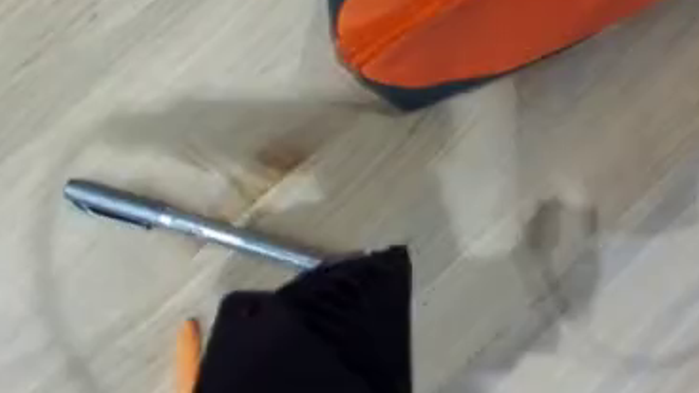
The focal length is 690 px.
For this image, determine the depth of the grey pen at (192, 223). 34.4 centimetres
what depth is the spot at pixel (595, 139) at 37.2 centimetres
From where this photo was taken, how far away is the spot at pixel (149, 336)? 35.0 centimetres
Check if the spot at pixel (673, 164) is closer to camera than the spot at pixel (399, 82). nope
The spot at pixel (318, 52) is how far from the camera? 35.7 centimetres
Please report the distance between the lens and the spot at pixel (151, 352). 35.0 centimetres
